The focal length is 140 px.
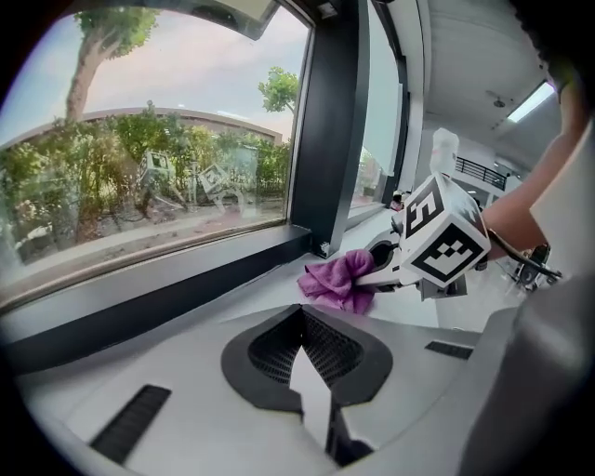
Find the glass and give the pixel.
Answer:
(149, 159)

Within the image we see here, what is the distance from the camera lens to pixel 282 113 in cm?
23.7

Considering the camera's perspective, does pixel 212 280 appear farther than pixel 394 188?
No

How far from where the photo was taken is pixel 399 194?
148.0 cm

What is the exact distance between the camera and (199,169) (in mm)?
176

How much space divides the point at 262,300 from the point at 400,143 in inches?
82.07

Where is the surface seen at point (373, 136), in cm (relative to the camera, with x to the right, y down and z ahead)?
(44.6, -60.2, 67.4)

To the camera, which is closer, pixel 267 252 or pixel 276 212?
pixel 267 252

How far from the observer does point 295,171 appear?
0.972 feet

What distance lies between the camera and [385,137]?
0.900m

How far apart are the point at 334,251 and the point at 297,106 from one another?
345 millimetres

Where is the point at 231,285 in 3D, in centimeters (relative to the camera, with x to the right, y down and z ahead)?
(-9.4, 6.9, 18.0)

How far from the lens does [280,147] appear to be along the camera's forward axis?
10.58 inches

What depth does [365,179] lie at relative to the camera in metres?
0.797

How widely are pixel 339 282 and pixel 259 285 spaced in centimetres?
12.0

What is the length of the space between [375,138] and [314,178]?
0.805 m

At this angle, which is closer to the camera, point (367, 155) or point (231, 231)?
point (231, 231)

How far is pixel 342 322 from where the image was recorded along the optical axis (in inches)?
2.97
